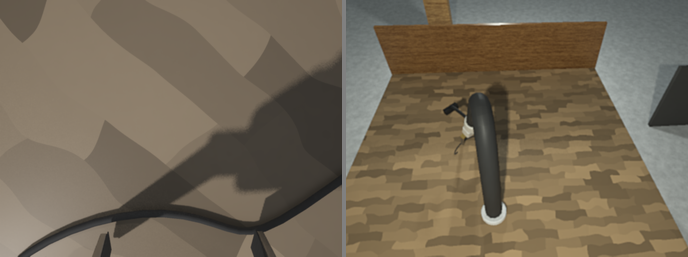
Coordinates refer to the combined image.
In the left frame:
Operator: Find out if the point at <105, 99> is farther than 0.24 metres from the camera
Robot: nope
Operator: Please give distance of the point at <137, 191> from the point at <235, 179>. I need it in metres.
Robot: 0.060
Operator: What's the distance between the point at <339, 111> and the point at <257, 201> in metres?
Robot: 0.073
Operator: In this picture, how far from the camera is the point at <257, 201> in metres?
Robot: 0.146
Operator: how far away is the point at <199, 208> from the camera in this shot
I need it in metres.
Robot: 0.144
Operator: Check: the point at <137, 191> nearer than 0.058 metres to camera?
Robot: nope
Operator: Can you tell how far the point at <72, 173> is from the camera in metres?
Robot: 0.136
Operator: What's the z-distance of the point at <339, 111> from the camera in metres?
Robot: 0.142
